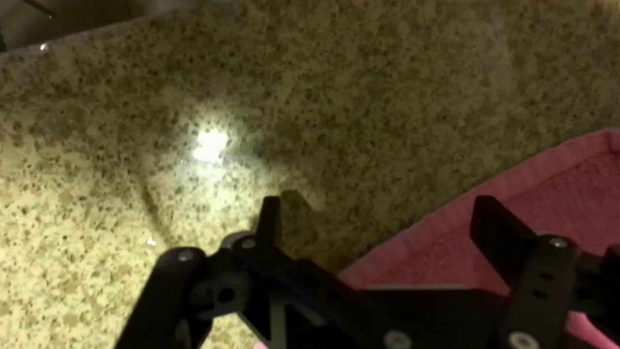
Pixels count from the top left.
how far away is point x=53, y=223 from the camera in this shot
~17.5 centimeters
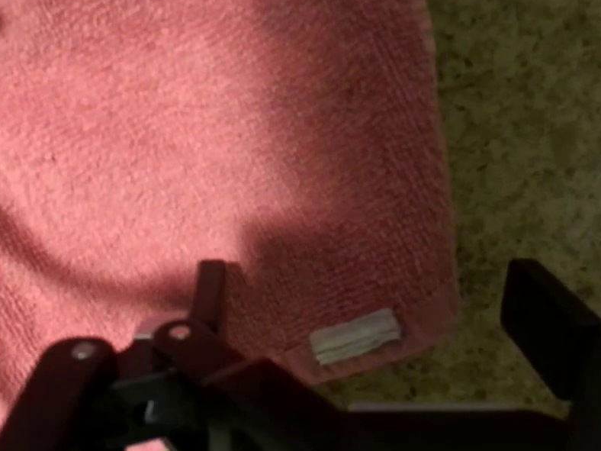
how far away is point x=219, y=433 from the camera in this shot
~9.6 centimeters
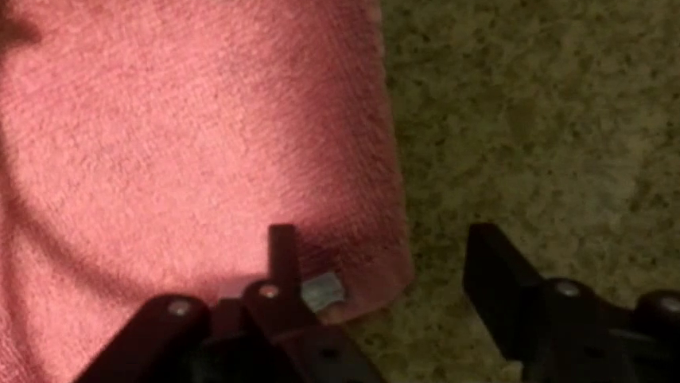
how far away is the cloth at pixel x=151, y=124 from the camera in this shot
~16.7 centimeters
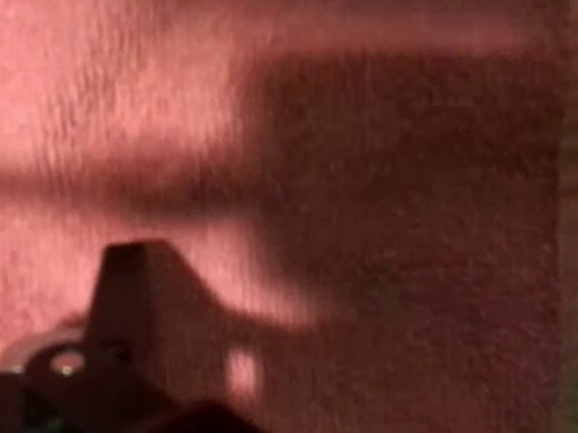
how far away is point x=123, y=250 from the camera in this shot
~15.0 centimeters
